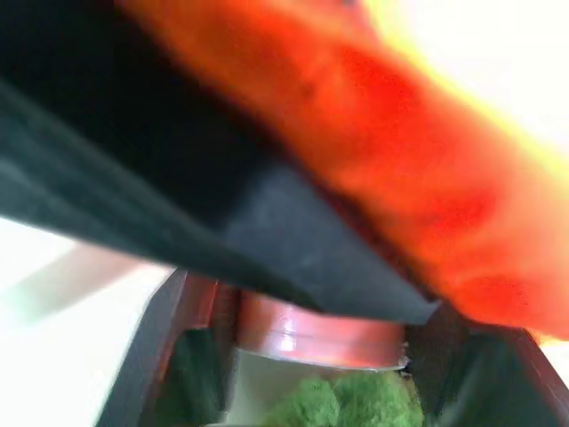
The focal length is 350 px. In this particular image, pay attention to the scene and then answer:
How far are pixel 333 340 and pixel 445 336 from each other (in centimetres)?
2.0

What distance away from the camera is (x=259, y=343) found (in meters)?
0.069

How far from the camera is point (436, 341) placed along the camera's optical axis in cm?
6.4

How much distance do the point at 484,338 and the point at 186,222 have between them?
5.3 centimetres

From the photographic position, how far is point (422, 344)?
68 millimetres

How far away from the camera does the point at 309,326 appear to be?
0.219 feet

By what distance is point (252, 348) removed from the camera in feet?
0.231

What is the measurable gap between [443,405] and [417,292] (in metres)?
0.023

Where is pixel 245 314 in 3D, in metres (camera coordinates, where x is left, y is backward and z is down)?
(0.007, -0.072, 0.021)

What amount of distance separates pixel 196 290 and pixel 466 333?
0.047m

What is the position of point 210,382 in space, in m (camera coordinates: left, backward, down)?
(0.013, -0.065, 0.032)

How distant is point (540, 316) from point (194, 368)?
6.3 cm

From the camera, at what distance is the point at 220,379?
2.61 inches

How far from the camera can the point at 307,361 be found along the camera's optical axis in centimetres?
6.6

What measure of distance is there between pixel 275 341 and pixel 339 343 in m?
0.012

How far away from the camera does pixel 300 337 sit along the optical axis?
67mm

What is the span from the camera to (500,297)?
0.203ft

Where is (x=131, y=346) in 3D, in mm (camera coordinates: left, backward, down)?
(23, -55, 21)
